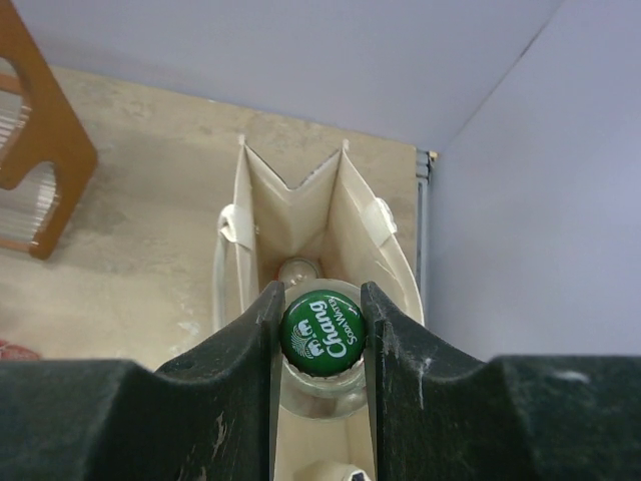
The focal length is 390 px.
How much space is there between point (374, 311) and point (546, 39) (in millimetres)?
600

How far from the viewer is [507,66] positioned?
61.9cm

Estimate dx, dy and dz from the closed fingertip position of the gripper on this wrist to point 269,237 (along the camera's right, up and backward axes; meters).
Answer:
(-0.072, 0.026, -0.355)

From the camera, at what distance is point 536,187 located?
0.493 meters

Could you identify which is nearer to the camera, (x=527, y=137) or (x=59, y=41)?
(x=527, y=137)

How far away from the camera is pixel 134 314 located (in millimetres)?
572

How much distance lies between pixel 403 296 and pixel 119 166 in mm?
537

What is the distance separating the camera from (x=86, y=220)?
0.607m

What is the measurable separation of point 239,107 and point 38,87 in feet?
1.122

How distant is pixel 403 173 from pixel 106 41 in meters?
0.565

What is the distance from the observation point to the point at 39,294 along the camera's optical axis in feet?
1.823

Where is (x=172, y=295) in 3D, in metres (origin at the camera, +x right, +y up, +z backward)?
(-0.234, -0.075, -0.594)

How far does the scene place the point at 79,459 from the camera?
30mm

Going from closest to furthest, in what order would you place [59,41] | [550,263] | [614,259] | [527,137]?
[614,259] → [550,263] → [527,137] → [59,41]

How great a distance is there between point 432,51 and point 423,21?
5.4 centimetres

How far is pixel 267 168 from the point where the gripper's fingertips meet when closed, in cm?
24.1

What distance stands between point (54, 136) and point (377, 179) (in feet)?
1.681

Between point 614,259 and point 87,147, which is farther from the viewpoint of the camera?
point 87,147

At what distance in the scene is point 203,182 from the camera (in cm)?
67.2

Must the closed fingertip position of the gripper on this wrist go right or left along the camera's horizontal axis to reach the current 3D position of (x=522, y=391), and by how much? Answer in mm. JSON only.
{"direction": "right", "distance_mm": 18}

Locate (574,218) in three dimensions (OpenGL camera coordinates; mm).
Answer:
(267, 29, -421)

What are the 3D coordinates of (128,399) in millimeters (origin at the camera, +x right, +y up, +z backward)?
(-17, -13, -34)

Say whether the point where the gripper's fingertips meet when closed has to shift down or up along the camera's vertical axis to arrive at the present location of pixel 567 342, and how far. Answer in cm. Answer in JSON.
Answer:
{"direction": "down", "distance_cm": 8.3}

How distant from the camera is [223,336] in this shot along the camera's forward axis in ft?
0.297

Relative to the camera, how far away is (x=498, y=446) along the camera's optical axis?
3.0 cm

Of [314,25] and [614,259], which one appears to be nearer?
[614,259]

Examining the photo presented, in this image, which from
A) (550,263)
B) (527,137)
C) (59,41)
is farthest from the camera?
(59,41)
